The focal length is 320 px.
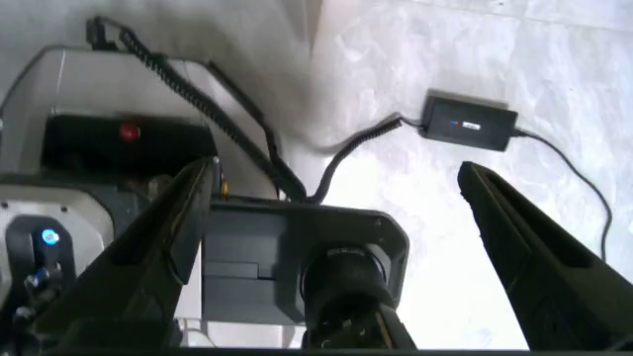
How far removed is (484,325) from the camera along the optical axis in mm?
1026

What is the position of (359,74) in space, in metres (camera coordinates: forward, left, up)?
(0.768, -0.105, 0.245)

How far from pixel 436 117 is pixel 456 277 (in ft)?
1.643

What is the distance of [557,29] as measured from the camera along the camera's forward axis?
0.741 metres

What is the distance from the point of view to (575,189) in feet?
2.835

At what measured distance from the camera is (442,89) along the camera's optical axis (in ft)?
2.570

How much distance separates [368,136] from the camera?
0.814 m

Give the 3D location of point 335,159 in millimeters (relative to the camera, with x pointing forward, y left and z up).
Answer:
(826, -52, 46)

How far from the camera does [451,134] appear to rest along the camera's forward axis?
779mm

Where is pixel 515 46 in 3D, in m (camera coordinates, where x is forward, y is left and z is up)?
(0.754, -0.471, 0.308)

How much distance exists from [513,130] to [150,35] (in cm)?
85.7

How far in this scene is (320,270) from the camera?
1.130 feet

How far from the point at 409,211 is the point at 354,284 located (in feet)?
2.051

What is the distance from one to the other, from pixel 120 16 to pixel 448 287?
3.595ft

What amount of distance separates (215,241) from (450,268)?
0.805m

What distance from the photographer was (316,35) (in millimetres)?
729

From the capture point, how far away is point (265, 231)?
0.357 m

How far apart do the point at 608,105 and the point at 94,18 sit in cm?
120.4
